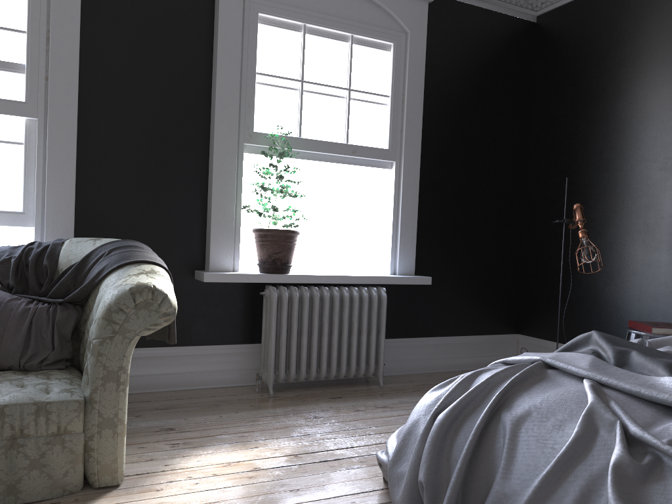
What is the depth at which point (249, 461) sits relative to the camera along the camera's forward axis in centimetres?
307

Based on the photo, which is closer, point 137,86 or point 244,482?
point 244,482

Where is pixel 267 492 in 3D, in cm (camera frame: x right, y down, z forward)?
(-32, 106, 270)

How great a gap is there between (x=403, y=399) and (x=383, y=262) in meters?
1.40

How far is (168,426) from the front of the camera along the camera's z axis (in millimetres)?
3557

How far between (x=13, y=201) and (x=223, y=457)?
2253 millimetres

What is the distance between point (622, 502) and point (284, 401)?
9.39 ft

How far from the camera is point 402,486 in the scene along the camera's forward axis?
90.9 inches

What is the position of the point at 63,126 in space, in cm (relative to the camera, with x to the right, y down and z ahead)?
(-182, -92, 389)

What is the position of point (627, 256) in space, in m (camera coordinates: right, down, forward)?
(2.42, -0.06, 4.84)

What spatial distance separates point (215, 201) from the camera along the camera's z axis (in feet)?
14.3

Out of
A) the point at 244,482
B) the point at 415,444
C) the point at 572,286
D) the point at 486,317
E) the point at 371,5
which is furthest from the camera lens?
the point at 486,317

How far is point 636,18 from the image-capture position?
15.8ft

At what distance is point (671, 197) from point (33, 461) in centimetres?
459

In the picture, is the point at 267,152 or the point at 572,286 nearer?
the point at 267,152

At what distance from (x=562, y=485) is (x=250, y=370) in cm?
312

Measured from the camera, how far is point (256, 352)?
4.69 meters

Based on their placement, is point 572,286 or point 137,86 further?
point 572,286

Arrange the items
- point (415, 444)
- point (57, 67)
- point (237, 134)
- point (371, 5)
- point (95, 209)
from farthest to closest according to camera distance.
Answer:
point (371, 5) > point (237, 134) > point (95, 209) > point (57, 67) > point (415, 444)

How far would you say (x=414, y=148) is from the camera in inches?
201

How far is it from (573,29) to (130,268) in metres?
4.62

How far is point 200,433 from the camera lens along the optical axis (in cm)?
347

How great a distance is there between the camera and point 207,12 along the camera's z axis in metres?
4.40
